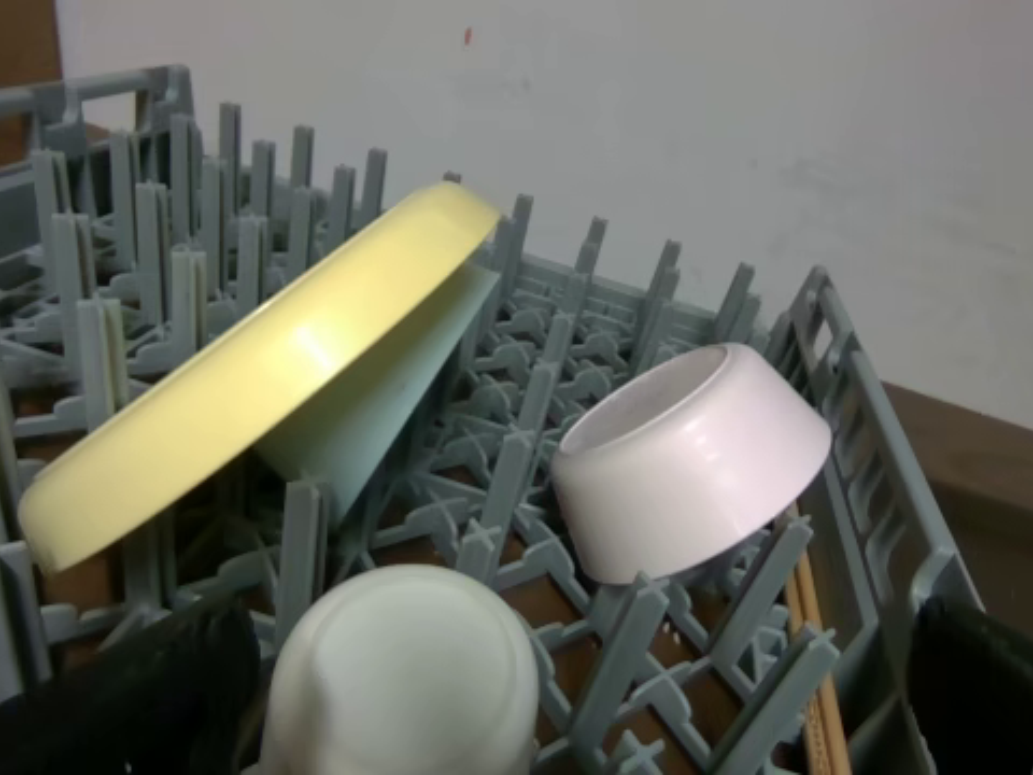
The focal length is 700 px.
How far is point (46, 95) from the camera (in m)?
0.394
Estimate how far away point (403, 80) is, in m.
0.560
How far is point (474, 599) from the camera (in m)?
0.166
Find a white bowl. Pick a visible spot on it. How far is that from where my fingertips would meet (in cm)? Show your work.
Where the fingertips would meet: at (566, 636), depth ≈ 9.5 cm
White bowl: at (689, 455), depth ≈ 24.4 cm
Ahead = object depth - fingertip depth = 24.4 - 9.5 = 14.9 cm
Right of the fingertips ≈ 4.2 cm
Down from the fingertips ≈ -1.1 cm
Total distance = sqrt(ahead^2 + right^2 + down^2) = sqrt(14.9^2 + 4.2^2 + (-1.1)^2) = 15.5 cm
